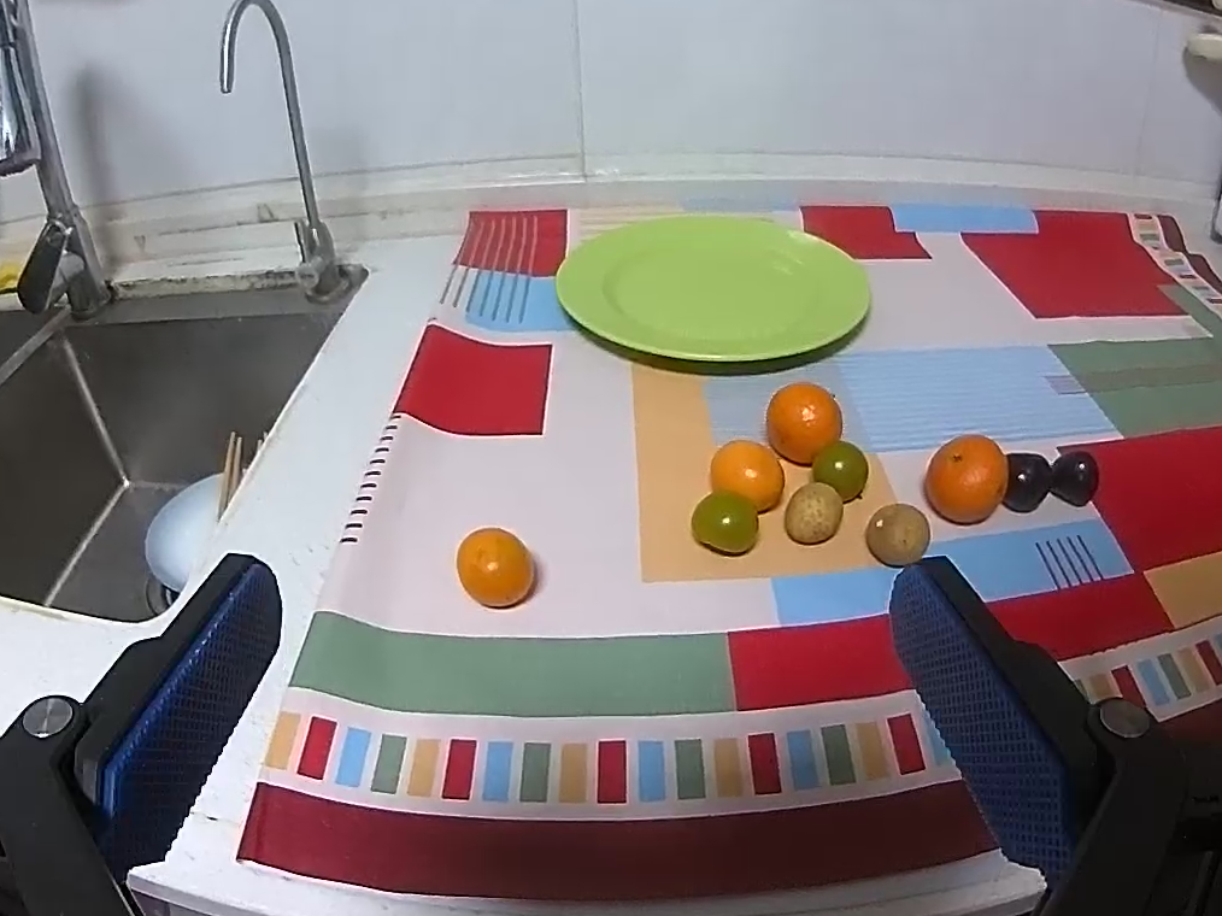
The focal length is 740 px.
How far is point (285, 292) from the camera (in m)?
0.600
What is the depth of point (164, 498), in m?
0.657
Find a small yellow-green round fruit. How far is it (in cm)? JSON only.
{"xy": [898, 530], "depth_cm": 28.8}
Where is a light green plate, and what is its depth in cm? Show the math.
Pixel: (711, 291)
Opposite edges: (557, 288), (868, 288)
Apparent size = 868 - 557 = 311 px
Real size ≈ 21.4 cm
Depth = focal length · real size / apparent size = 740 · 21.4 / 311 = 50.9 cm
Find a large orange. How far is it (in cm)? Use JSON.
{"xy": [965, 481], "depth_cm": 30.0}
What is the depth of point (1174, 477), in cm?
31.7
